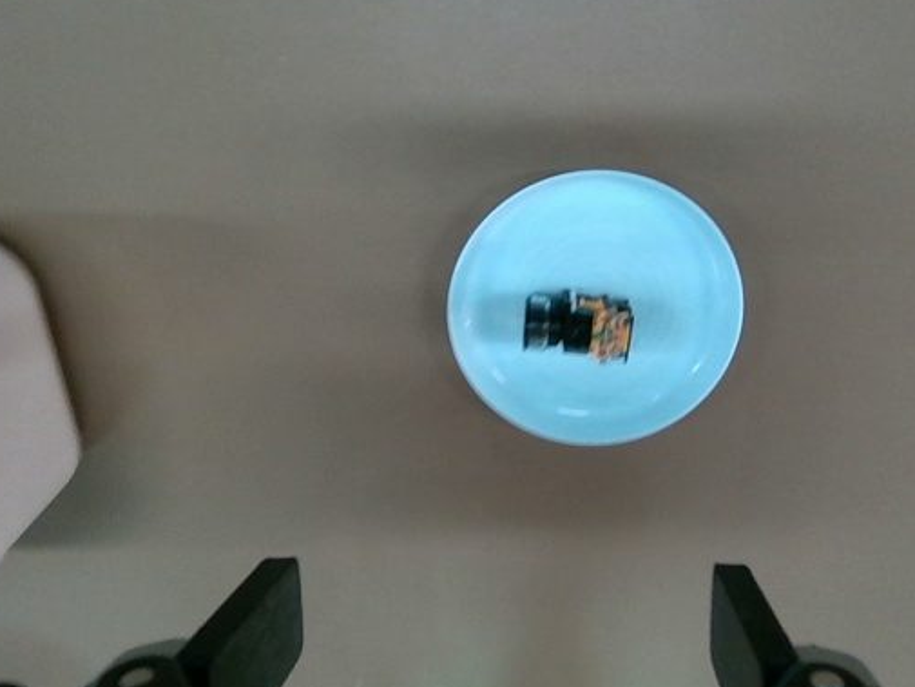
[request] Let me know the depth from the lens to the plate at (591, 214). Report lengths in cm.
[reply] roughly 43.0 centimeters
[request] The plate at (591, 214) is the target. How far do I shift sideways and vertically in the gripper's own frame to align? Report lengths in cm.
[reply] 3.3 centimeters right; 9.6 centimeters up
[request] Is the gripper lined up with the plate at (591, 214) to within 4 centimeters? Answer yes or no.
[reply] no
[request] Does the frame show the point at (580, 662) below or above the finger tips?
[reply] below
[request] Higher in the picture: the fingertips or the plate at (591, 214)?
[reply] the plate at (591, 214)
